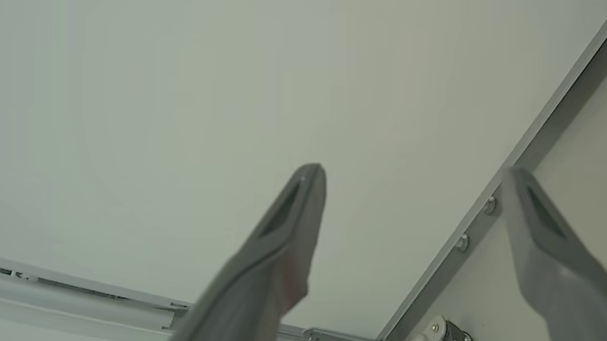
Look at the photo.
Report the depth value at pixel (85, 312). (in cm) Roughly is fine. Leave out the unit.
82
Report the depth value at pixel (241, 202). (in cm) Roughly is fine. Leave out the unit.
78
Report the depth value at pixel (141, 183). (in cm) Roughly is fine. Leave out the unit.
76
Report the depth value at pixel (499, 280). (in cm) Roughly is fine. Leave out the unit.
75
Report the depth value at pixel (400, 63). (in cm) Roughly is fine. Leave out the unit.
64
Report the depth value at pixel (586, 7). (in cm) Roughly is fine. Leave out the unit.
56
